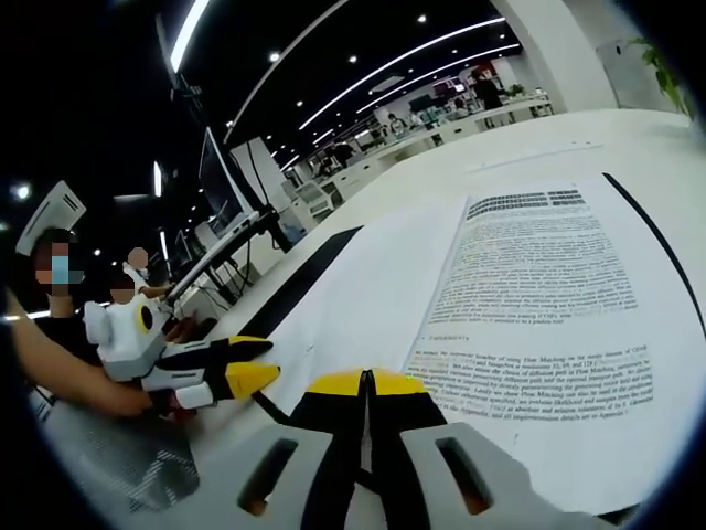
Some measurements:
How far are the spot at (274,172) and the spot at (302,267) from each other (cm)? 489.9 cm.
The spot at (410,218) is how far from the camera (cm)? 31.5 cm.
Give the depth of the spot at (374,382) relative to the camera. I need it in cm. 9.6 cm.
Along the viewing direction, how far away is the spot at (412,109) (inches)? 184.0 in.
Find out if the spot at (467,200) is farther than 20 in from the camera Nope.
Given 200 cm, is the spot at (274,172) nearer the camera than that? Nope.
